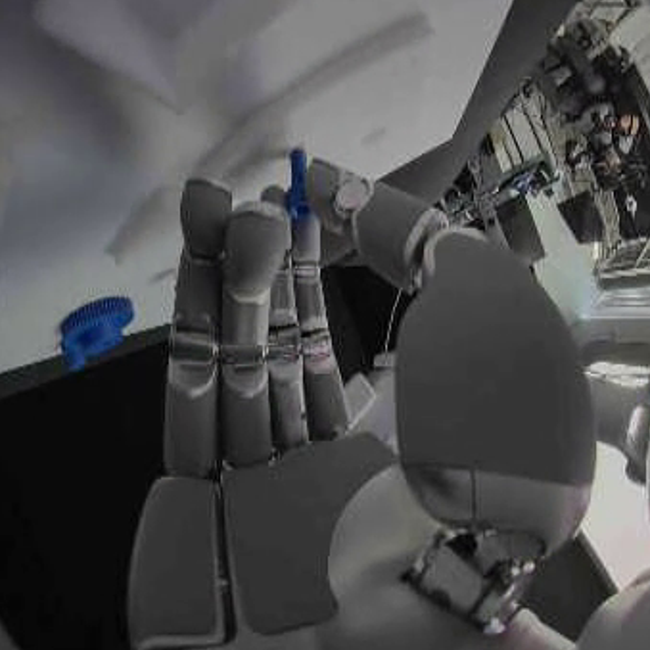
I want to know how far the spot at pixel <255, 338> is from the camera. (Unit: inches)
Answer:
The spot at pixel <255, 338> sits about 3.4 inches away.
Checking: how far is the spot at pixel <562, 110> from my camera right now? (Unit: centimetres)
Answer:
Around 105.0 centimetres.
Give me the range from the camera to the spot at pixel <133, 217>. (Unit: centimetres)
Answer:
Estimated at 10.1 centimetres.
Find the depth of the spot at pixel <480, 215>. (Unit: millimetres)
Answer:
About 1028 millimetres.
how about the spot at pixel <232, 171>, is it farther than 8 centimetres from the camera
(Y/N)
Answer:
Y
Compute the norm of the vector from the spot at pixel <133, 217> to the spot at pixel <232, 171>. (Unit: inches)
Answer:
Approximately 2.1 inches.
